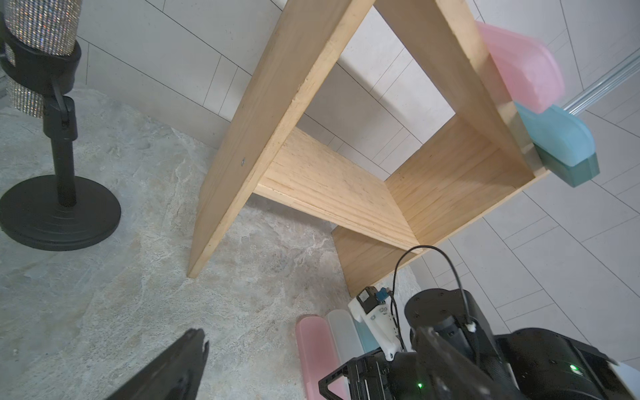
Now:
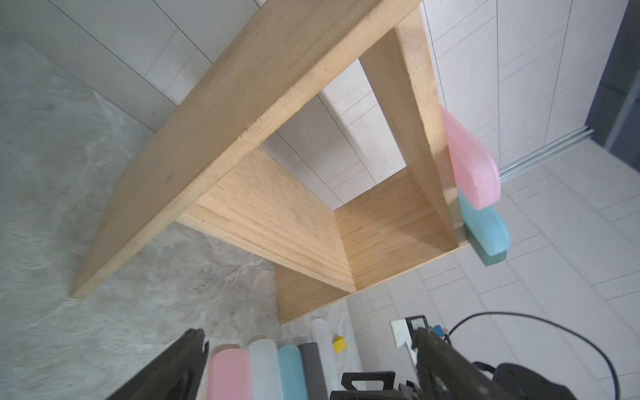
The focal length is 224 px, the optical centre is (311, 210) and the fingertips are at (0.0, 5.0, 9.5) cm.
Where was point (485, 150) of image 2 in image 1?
[535, 42]
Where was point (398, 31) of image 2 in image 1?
out of view
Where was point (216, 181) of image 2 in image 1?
[280, 145]
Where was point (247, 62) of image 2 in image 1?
[285, 49]
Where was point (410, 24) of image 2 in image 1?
out of view
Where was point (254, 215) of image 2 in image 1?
[312, 185]
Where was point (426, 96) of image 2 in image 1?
[453, 7]
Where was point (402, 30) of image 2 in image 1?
out of view
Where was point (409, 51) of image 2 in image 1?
out of view
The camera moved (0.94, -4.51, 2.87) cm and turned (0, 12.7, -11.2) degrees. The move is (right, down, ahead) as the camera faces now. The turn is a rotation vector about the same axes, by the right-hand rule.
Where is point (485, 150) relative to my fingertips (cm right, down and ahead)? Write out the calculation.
In image 1: (535, 42)
Lens distortion: small, but non-square pixels can throw off triangulation
Estimated depth ≈ 17.7 cm
Right of the camera ≈ 13.8 cm
Down from the camera ≈ -4.4 cm
Offset = (right, down, depth) − fingertips = (13.8, -4.4, 17.7) − (0.0, 5.0, 9.5) = (13.8, -9.4, 8.2) cm
Would closing now pinch that exact spot? no
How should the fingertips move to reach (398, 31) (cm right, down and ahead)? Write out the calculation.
In image 1: out of view, so can't triangulate
Estimated depth ≈ 13.0 cm
Right of the camera ≈ 5.1 cm
Down from the camera ≈ -9.7 cm
Offset = (right, down, depth) − fingertips = (5.1, -9.7, 13.0) − (0.0, 5.0, 9.5) = (5.1, -14.7, 3.5) cm
Would closing now pinch that exact spot? no
